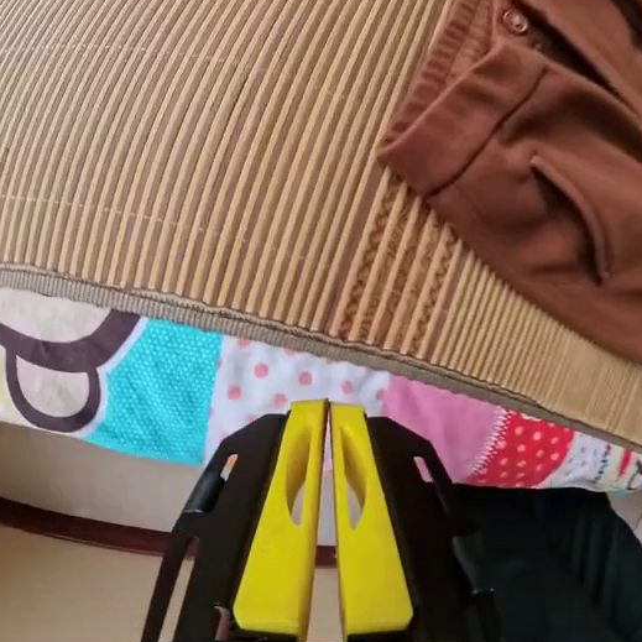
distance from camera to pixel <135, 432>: 7.7 in
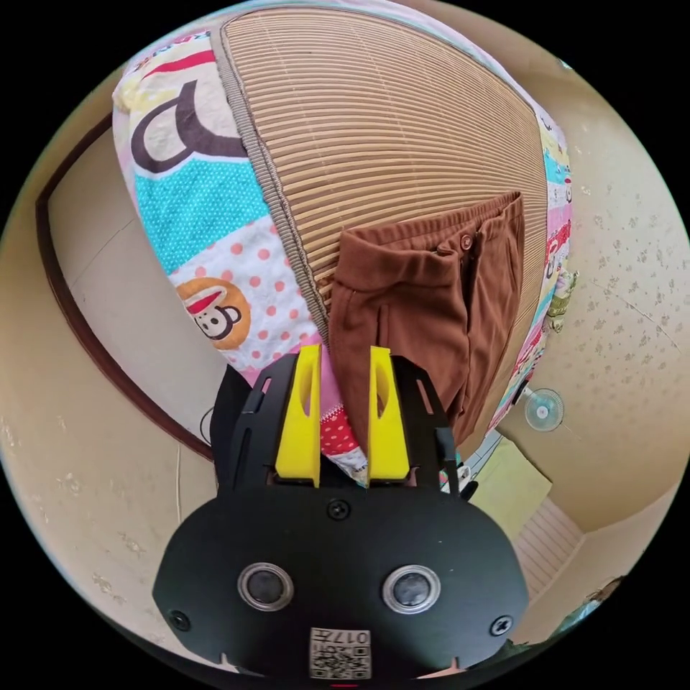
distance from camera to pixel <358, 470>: 15.3 in
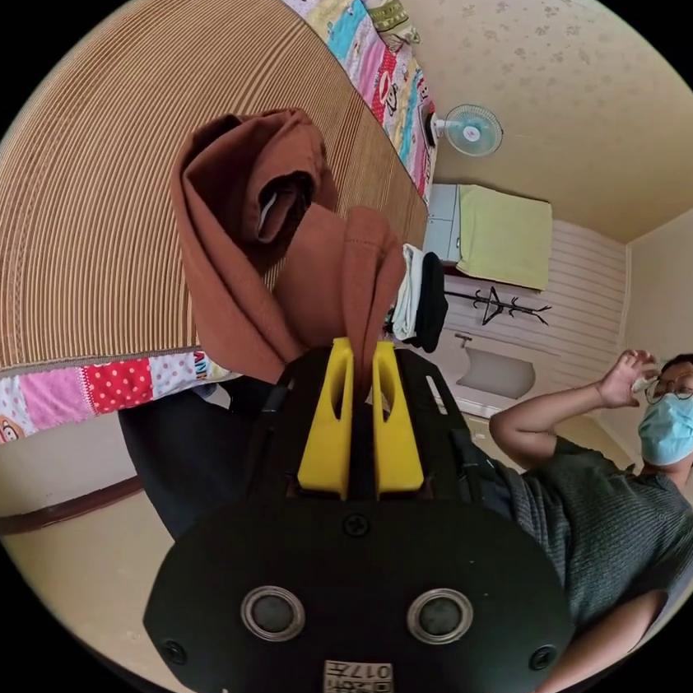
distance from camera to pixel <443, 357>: 107.6 in
